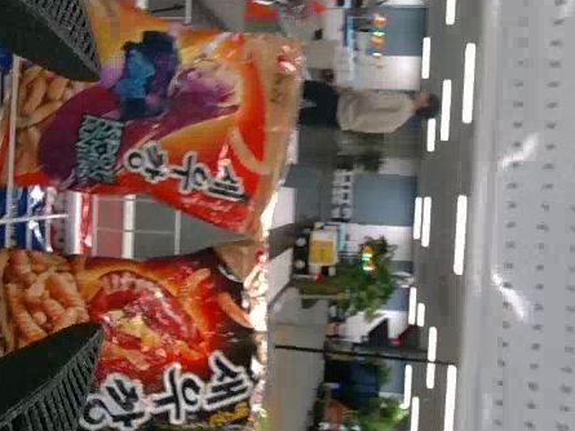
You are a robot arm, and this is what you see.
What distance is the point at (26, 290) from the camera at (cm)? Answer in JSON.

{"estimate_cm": 36.1}

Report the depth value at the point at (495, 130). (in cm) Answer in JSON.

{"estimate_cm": 39.5}

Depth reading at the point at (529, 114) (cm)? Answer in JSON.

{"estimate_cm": 39.0}

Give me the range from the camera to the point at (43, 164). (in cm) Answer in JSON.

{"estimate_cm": 37.8}

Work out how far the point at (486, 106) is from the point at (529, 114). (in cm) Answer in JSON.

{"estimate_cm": 3.3}

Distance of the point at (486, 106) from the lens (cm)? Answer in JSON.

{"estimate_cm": 39.4}

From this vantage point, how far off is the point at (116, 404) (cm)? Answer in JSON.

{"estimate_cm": 37.0}

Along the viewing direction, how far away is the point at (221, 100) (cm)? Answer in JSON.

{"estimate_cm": 38.6}

